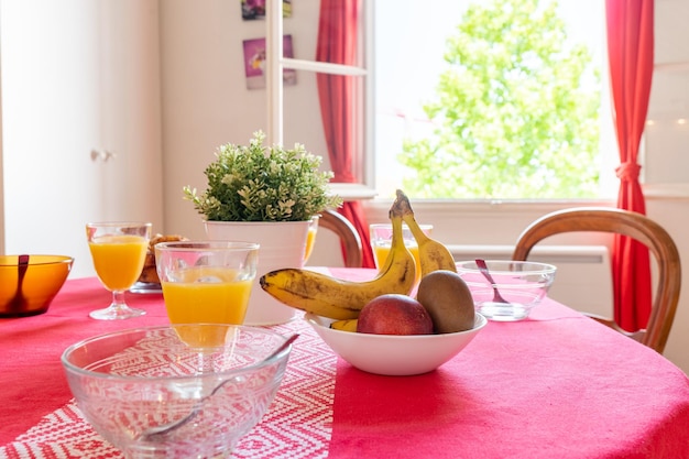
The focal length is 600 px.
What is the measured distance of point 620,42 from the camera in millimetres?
2717

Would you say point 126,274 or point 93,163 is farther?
point 93,163

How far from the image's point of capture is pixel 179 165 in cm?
325

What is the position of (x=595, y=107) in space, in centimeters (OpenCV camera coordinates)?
(161, -78, 383)

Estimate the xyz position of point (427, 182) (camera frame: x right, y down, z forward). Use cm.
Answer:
(60, -34, 430)

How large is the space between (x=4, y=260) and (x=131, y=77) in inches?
81.8

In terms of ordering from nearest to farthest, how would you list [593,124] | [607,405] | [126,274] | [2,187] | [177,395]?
[177,395]
[607,405]
[126,274]
[2,187]
[593,124]

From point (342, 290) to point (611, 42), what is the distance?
247 cm

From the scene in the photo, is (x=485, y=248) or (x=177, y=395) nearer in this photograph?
(x=177, y=395)

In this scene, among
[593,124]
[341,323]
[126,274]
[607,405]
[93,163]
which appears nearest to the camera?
[607,405]

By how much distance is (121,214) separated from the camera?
289cm

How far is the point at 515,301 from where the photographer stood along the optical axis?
1.08 m

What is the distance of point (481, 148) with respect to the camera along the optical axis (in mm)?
4207

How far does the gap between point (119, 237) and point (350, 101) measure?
6.66ft

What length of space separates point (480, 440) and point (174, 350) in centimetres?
32

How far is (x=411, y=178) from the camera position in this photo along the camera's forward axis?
13.1ft

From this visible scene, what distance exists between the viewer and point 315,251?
10.2 feet

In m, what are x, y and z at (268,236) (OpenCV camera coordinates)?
(-0.12, 0.01, 0.97)

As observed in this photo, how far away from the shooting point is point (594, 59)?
12.0 ft

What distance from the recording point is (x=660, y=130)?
2.72 m

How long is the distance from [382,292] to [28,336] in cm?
55

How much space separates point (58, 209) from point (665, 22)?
2722mm

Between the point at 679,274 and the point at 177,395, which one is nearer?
the point at 177,395
